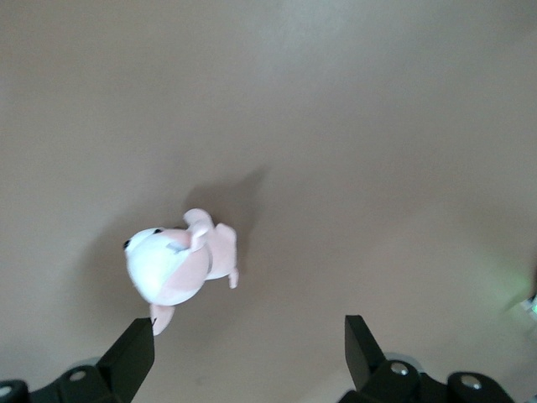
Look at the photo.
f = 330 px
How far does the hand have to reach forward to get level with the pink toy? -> That'd be 238 millimeters.
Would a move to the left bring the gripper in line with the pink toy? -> yes
